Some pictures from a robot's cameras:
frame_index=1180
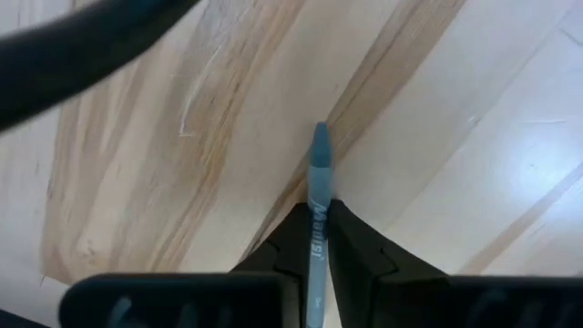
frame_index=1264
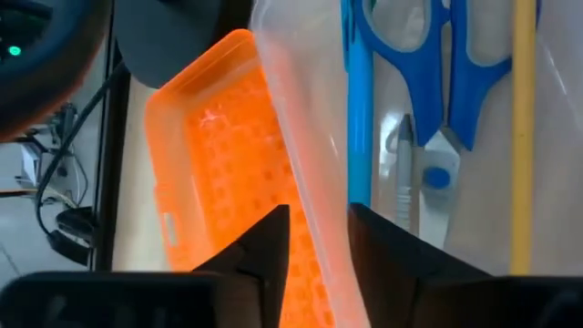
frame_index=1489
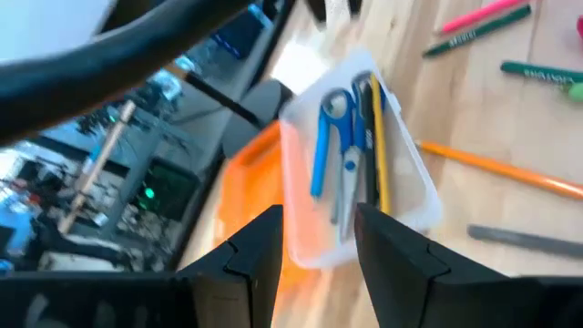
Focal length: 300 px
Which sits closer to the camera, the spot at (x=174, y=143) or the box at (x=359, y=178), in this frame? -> the box at (x=359, y=178)
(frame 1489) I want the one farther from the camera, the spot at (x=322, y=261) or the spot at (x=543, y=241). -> the spot at (x=322, y=261)
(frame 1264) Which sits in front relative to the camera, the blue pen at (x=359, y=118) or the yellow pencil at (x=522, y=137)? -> the yellow pencil
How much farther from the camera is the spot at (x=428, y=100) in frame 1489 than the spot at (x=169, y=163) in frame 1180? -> 17.9 cm
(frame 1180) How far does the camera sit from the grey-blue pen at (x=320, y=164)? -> 9.1 cm
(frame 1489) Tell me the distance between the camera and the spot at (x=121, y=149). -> 319.9 cm
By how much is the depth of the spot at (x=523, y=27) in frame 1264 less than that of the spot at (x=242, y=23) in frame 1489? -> 307.0 cm
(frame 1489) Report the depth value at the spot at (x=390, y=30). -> 36.0 cm
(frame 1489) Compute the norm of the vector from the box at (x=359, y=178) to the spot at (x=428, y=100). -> 9.7 cm
